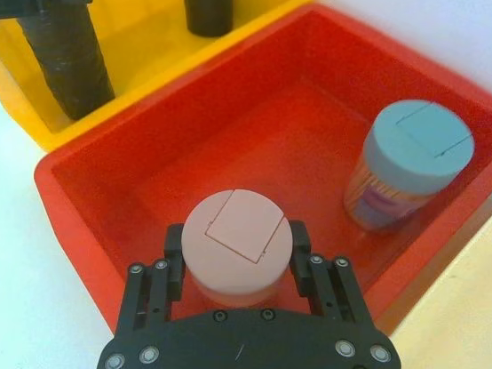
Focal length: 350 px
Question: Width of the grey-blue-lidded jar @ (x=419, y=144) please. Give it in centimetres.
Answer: Approximately 4.7 cm.

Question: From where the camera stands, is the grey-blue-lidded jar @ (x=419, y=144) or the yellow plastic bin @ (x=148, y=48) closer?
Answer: The grey-blue-lidded jar.

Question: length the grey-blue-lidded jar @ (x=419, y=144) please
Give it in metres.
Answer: Approximately 0.089 m.

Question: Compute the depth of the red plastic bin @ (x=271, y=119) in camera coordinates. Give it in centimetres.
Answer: Approximately 29.7 cm.

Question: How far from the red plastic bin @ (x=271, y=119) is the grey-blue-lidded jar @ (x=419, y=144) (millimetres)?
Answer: Approximately 138 mm.

